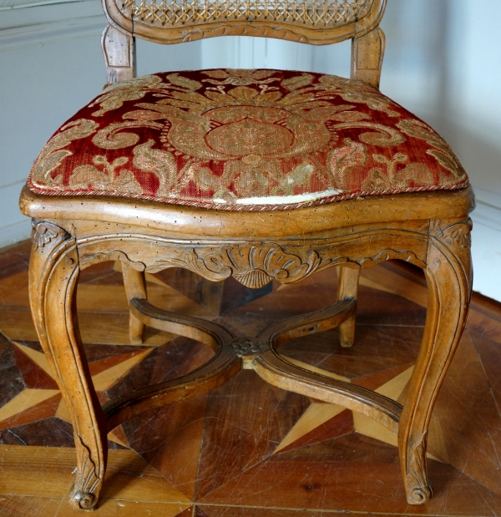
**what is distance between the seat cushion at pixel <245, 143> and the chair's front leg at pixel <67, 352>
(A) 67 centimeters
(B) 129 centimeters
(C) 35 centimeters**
(C)

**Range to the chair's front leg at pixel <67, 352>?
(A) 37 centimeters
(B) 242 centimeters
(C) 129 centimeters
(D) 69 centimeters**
(C)

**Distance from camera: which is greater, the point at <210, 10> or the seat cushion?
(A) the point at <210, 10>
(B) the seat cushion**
(A)

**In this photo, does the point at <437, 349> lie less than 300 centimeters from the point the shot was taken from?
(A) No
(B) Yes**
(B)

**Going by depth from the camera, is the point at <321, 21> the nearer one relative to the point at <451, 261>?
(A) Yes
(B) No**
(B)

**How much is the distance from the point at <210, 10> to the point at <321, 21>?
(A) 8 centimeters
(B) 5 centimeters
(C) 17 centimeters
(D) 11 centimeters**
(C)

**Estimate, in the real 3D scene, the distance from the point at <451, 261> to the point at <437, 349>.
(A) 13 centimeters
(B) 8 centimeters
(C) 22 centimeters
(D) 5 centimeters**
(A)

